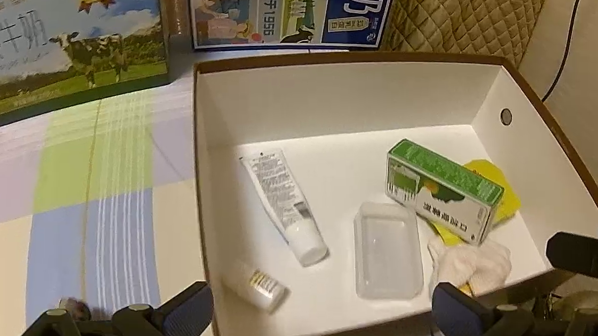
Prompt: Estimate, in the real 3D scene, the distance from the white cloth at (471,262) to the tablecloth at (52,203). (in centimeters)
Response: Approximately 42.3 cm.

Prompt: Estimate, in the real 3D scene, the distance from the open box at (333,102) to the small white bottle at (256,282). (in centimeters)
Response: Approximately 20.0 cm.

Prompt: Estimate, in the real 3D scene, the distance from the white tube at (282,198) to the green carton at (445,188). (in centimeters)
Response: Approximately 15.4 cm.

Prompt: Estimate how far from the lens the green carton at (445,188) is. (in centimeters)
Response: 33.2 cm.

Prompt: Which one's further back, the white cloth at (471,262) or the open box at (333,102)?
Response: The open box is the farther one.

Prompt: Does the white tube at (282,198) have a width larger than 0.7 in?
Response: Yes.

